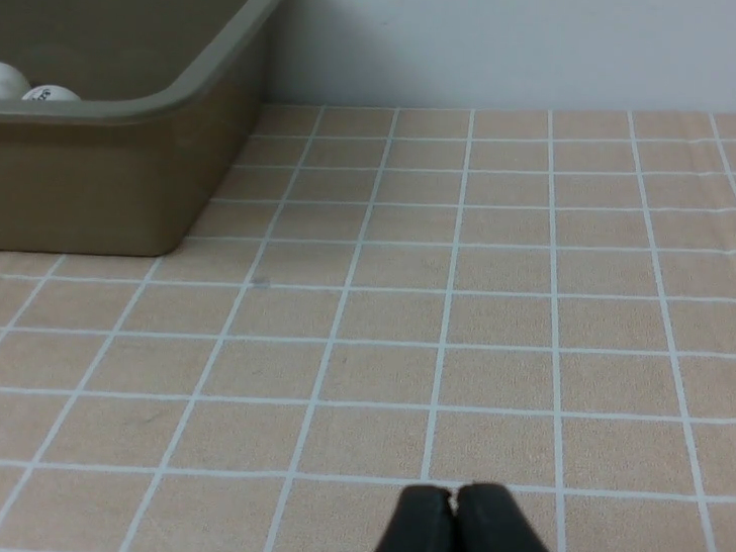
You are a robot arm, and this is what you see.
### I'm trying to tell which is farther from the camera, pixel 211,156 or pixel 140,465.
Pixel 211,156

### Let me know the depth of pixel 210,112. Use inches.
Roughly 17.9 in

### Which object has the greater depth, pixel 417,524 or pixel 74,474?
Pixel 74,474

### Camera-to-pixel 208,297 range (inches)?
Roughly 16.7 in

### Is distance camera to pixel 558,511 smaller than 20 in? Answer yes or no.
Yes

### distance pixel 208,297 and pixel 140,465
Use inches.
Roughly 4.2 in

